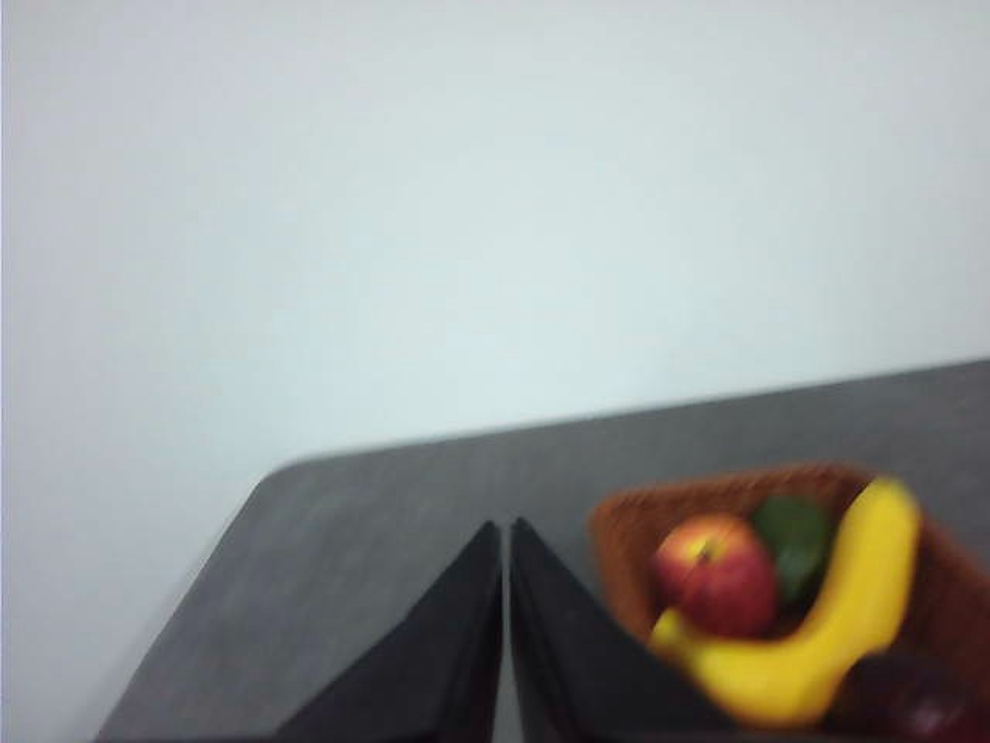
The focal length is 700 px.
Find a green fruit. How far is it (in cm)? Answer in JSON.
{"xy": [794, 537], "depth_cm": 41.8}
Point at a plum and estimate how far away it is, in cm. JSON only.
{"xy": [918, 698], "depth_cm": 29.0}
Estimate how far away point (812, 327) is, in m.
0.747
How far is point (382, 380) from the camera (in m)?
0.733
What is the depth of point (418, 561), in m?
0.566
